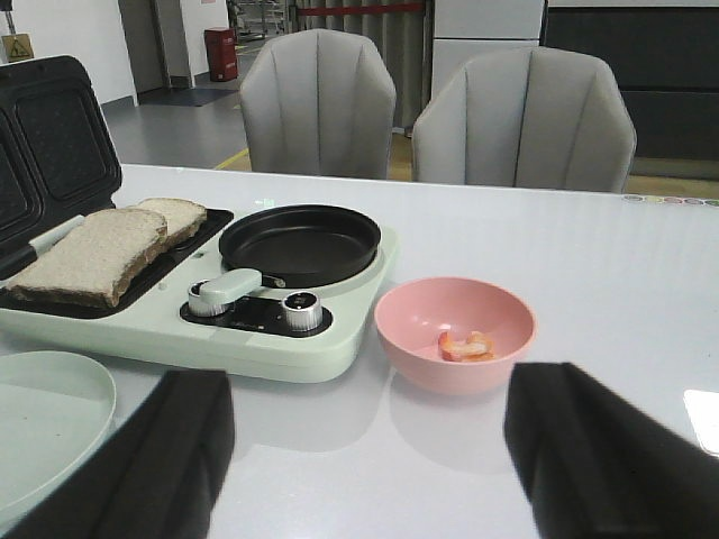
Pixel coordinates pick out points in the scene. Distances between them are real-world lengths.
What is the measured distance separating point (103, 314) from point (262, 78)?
1.388 m

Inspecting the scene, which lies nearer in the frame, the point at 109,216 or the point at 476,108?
the point at 109,216

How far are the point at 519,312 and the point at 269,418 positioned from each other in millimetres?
228

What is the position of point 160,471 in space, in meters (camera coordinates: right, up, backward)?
(-0.027, -0.029, -0.076)

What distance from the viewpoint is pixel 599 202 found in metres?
0.839

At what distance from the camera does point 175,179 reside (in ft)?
3.198

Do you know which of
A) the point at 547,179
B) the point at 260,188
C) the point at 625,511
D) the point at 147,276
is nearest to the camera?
the point at 625,511

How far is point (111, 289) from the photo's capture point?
48.1 centimetres

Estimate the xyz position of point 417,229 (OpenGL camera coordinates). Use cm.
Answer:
(8.4, 3.7, -76.5)

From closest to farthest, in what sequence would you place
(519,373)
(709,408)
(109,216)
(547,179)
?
(519,373) < (709,408) < (109,216) < (547,179)

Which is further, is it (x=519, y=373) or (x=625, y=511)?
(x=519, y=373)

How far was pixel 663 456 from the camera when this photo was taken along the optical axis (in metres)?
0.074

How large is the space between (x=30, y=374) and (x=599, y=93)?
1.160 m

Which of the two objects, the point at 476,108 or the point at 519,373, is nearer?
the point at 519,373

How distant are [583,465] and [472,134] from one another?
1304mm

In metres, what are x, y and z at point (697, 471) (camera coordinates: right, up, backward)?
(0.043, -0.027, -0.071)

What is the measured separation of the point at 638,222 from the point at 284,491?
625 mm

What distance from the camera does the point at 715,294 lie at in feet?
1.966

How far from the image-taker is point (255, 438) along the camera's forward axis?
16.62 inches

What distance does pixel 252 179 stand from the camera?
968mm

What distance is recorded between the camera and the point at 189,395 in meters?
0.093

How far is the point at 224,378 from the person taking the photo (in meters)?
0.103

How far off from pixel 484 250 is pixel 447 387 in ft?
1.019
